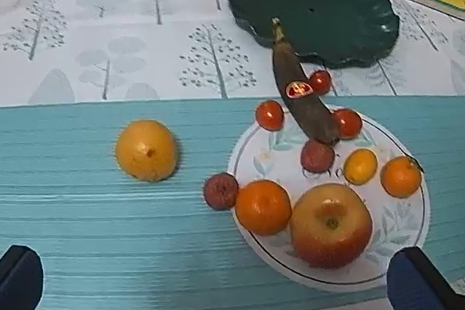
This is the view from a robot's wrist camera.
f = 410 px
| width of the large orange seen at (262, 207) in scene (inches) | 1.8 |
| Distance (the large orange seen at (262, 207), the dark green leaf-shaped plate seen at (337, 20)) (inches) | 12.9 |
